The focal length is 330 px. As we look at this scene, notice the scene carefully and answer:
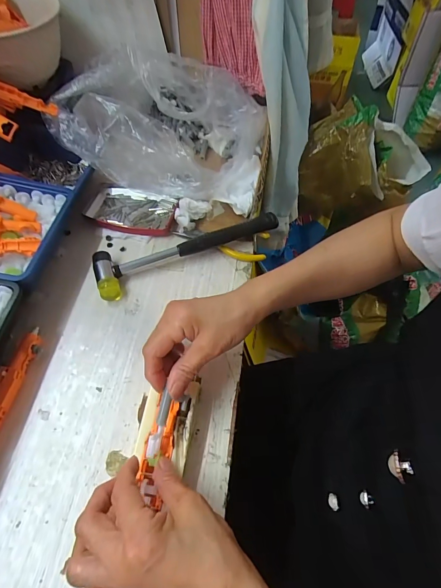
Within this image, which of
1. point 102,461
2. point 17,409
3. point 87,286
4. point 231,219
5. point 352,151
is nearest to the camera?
point 102,461

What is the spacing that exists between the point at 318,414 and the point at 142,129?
1.408ft

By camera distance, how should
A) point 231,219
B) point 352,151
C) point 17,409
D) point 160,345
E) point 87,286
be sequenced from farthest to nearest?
1. point 352,151
2. point 231,219
3. point 87,286
4. point 17,409
5. point 160,345

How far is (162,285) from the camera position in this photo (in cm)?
39.9

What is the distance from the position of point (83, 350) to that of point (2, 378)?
0.246ft

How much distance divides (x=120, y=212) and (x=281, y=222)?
25.4 centimetres

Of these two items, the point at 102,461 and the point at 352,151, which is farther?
the point at 352,151

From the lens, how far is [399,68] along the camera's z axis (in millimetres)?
1694

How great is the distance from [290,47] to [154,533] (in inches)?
18.95

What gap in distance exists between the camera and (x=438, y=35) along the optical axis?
1.459 meters

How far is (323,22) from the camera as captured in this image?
42.6 cm

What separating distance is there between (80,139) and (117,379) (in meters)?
0.322

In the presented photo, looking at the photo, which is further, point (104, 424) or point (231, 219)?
point (231, 219)

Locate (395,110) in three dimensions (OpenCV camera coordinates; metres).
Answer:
(0.899, -0.941, 1.689)

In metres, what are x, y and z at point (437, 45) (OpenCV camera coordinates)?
(0.988, -1.135, 1.498)

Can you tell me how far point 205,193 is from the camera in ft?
1.425

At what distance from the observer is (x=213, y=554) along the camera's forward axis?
199 mm

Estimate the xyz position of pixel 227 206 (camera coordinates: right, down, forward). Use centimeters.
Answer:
(1.0, -12.1, 45.5)

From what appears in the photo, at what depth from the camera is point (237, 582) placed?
193mm

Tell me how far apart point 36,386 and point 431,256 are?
39.5 centimetres

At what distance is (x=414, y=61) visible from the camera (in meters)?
1.566

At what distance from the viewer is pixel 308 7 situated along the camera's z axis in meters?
0.374
